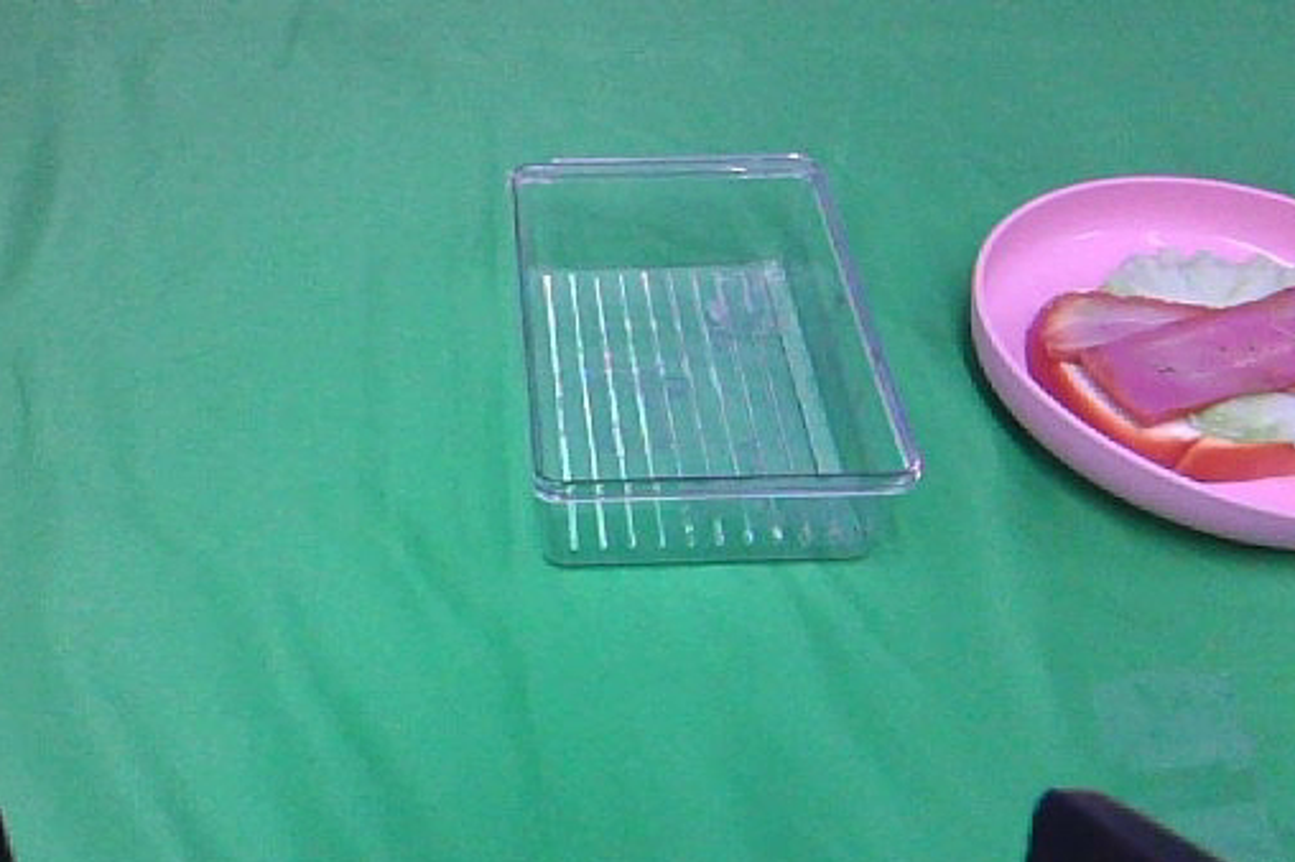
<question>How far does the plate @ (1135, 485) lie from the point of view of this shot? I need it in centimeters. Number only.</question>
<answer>46.6</answer>
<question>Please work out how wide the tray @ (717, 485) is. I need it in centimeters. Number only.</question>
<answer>14.2</answer>
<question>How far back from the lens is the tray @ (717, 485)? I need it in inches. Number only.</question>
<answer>16.9</answer>
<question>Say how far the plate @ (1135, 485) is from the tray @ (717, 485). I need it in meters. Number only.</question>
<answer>0.163</answer>
